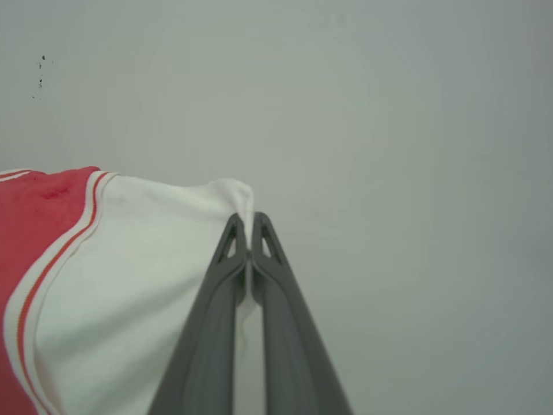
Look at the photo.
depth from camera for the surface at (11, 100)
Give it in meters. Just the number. 0.276
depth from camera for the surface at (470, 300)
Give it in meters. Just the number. 0.448
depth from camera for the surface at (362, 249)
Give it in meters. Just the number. 0.430
